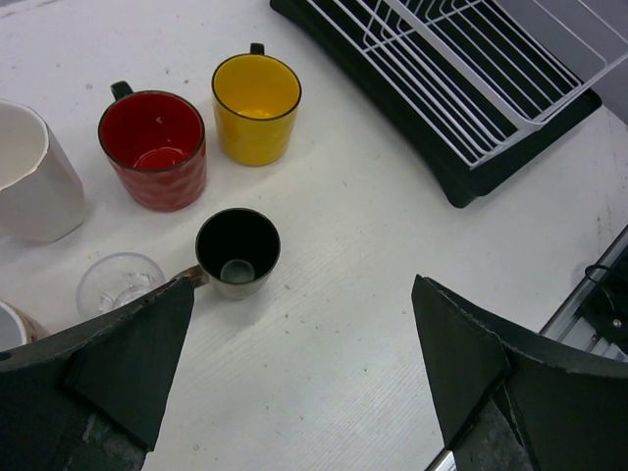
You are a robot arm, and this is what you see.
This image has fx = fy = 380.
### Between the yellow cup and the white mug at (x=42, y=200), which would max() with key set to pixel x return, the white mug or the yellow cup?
the yellow cup

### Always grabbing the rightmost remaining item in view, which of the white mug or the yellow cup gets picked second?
the white mug

